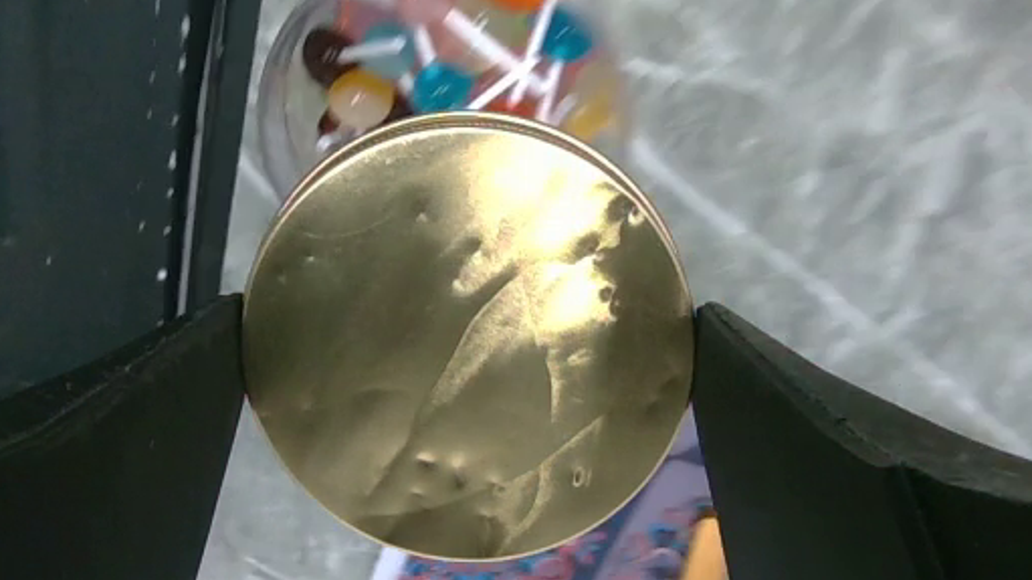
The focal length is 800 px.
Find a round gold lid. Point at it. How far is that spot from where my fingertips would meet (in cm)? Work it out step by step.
Where the fingertips would meet: pixel (465, 319), depth: about 14.9 cm
Round gold lid: pixel (471, 314), depth: about 13.2 cm
Ahead = object depth - fingertip depth = 13.2 - 14.9 = -1.7 cm
Right of the fingertips: about 0.2 cm
Down from the fingertips: about -0.3 cm
Distance = sqrt(ahead^2 + right^2 + down^2) = sqrt((-1.7)^2 + 0.2^2 + (-0.3)^2) = 1.7 cm
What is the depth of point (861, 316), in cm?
25.9
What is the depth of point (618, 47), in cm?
22.5
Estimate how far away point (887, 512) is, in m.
0.071
